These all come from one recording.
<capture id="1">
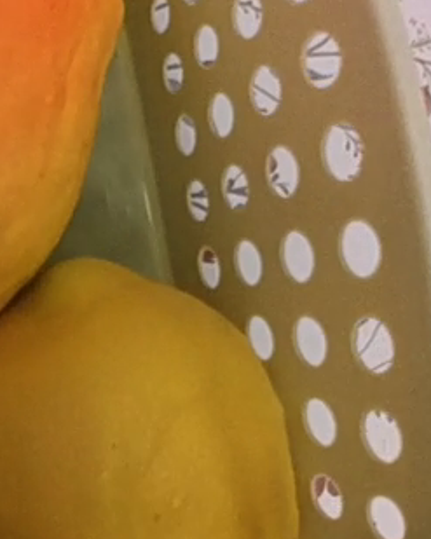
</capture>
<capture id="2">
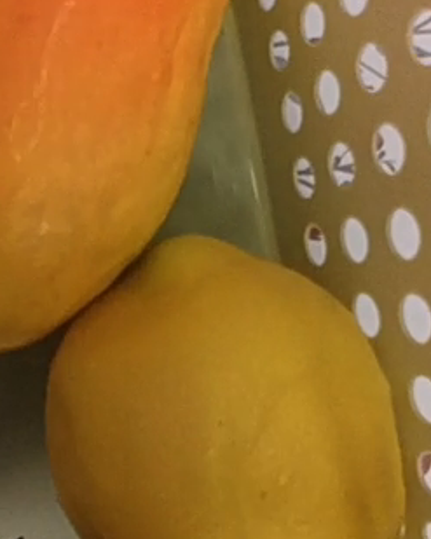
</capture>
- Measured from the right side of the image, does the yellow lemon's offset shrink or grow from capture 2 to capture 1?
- Grow.
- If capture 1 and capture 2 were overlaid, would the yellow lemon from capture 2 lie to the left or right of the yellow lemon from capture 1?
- Right.
